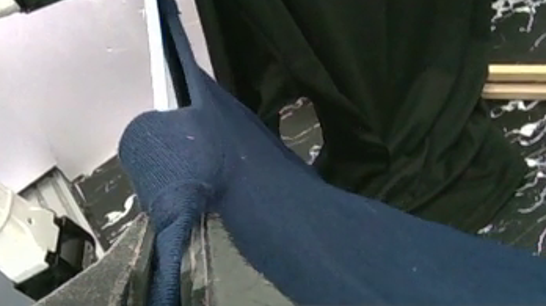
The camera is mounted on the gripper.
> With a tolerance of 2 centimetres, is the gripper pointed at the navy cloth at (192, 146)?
Yes.
